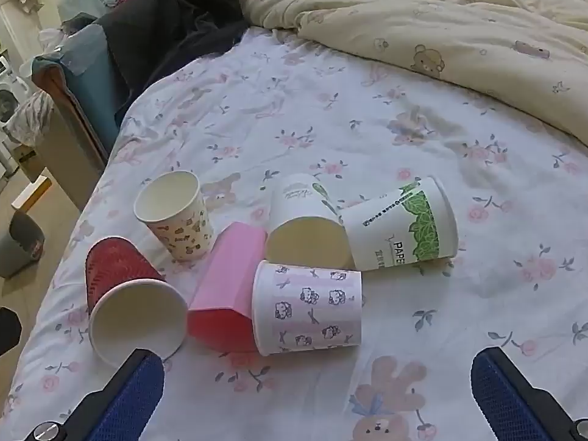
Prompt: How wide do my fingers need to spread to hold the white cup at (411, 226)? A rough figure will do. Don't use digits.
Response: Six centimetres

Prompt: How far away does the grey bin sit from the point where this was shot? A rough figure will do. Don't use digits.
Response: One hundred eighteen centimetres

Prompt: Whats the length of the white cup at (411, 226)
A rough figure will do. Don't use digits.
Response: Eight centimetres

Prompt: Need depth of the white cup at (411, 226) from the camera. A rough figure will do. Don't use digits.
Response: Twenty-seven centimetres

